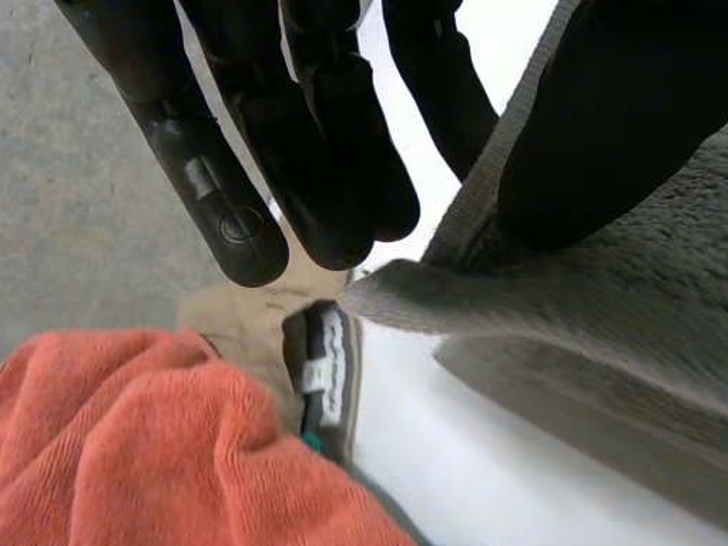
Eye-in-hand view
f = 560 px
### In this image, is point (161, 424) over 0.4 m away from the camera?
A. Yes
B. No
B

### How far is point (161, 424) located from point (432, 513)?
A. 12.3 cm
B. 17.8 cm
A

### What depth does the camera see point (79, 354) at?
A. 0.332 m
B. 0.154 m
A

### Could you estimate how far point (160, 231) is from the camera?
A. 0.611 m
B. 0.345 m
A

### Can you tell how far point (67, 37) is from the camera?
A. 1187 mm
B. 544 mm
B

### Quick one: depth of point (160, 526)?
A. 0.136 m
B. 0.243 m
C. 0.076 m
B

